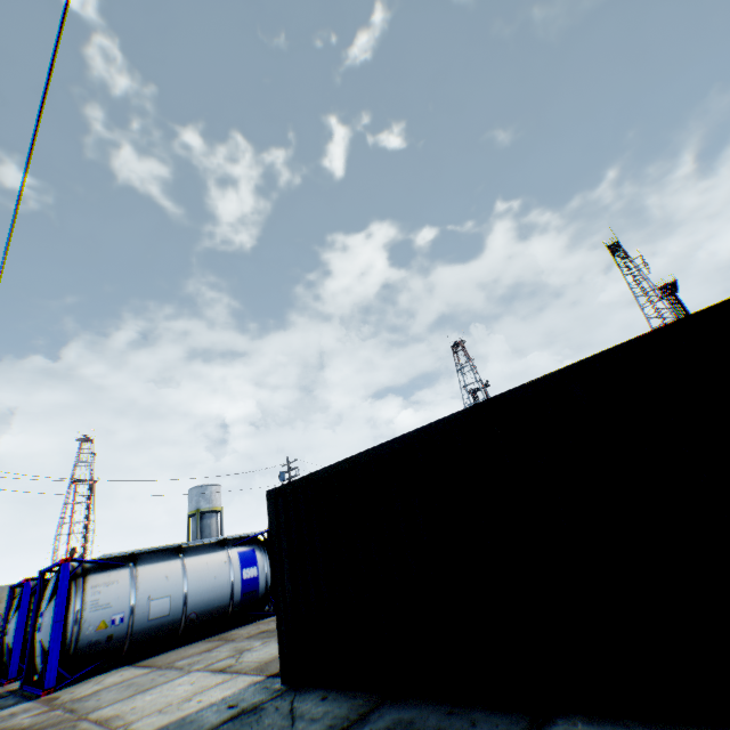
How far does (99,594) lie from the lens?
10.4 meters

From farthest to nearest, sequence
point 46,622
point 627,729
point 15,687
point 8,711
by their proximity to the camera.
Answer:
point 15,687
point 46,622
point 8,711
point 627,729

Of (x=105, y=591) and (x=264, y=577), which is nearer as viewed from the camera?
(x=105, y=591)

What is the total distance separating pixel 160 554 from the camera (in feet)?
40.1

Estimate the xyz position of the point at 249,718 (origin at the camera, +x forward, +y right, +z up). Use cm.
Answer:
(483, -153, -467)

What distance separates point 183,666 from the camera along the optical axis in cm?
863

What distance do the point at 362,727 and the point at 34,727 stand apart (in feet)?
22.8

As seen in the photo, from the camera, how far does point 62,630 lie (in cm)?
952

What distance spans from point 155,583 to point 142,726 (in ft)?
22.9

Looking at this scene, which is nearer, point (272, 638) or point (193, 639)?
point (272, 638)

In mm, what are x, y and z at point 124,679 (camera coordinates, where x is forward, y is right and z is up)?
(8695, -5720, -7486)

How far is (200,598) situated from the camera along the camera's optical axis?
12.1 metres

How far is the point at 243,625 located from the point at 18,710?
19.8 ft

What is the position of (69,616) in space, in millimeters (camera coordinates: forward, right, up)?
(9750, -7907, -6718)

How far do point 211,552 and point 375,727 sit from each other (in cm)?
1130

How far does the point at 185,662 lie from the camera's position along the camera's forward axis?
29.8 ft

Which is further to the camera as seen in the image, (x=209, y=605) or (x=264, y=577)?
(x=264, y=577)

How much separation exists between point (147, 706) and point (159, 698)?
0.34 metres

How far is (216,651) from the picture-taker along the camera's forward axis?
946 centimetres

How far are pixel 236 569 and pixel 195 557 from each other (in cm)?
156

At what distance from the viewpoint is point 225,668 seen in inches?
298

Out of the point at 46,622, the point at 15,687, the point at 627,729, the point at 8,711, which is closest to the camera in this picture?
the point at 627,729

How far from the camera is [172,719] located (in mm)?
5406
